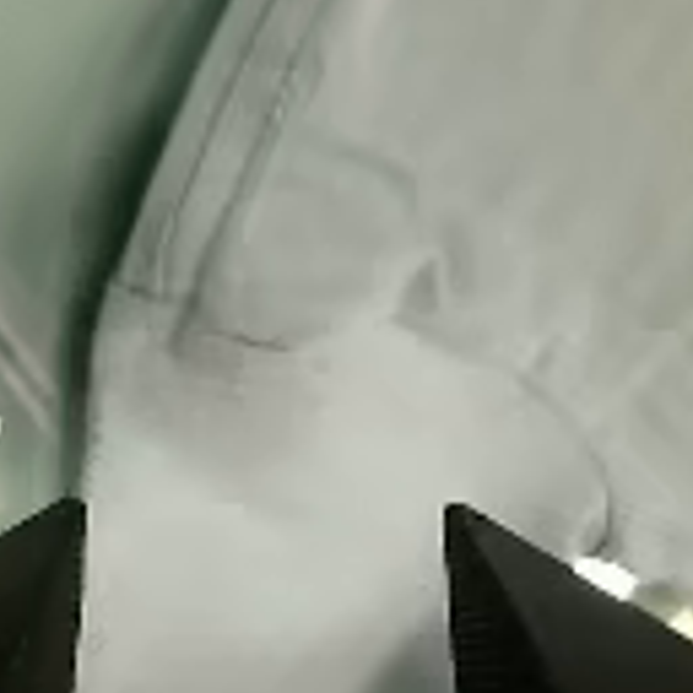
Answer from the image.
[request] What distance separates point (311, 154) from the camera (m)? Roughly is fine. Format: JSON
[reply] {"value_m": 0.18}
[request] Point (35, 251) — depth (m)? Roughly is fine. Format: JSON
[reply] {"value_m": 0.16}
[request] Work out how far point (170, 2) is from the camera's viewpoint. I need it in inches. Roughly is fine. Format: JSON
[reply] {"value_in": 6}
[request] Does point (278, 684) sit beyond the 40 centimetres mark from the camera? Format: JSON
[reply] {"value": false}
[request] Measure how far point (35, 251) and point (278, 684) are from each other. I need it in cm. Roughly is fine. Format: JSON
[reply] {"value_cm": 16}
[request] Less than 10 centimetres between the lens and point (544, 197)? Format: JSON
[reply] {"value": false}
